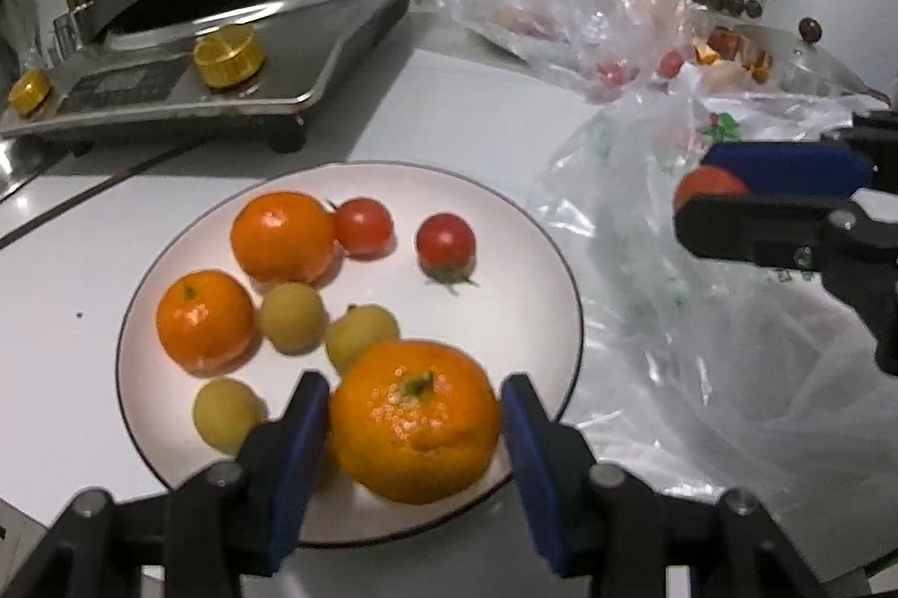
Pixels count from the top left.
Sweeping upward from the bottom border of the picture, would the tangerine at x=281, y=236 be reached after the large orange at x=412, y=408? yes
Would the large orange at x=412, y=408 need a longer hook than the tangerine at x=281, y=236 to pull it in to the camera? no
